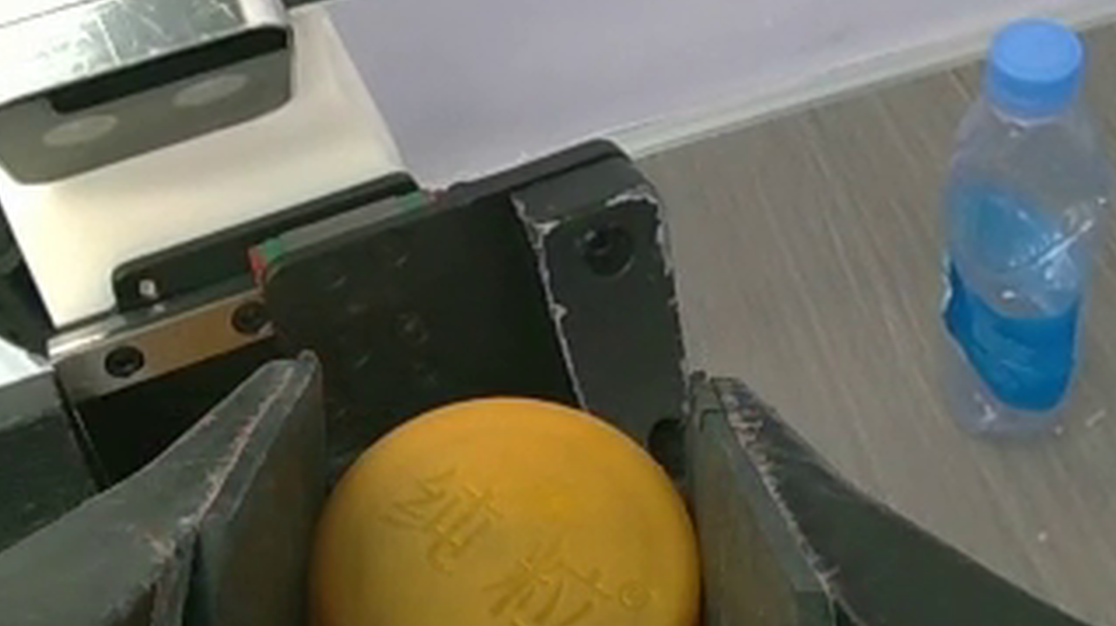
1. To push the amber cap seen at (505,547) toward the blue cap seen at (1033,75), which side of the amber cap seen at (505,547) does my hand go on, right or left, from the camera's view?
left
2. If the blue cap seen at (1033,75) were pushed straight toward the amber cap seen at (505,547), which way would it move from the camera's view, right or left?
left
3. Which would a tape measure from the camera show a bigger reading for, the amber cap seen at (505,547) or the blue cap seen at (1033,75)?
the blue cap
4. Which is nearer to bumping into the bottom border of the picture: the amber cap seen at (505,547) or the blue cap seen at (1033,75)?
the amber cap
